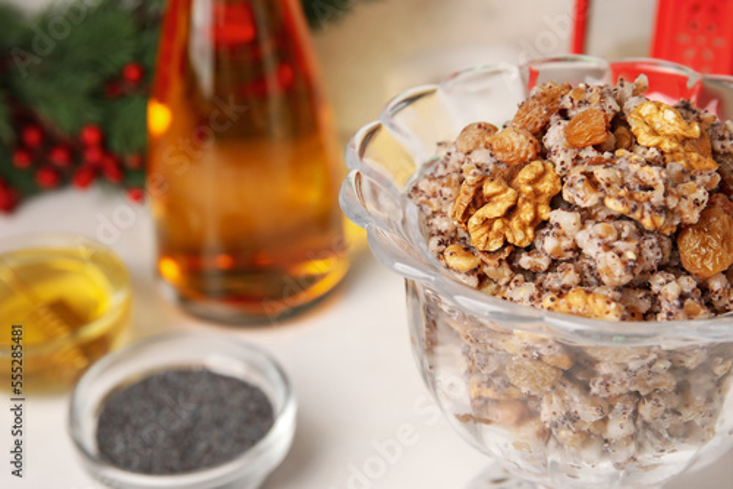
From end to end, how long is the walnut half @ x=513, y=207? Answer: roughly 2.6 centimeters
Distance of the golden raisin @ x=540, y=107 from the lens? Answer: roughly 32.7 centimeters
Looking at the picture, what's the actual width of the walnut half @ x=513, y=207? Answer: roughly 1.8 centimeters
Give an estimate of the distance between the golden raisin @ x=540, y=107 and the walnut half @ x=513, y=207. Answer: roughly 3.0 centimeters
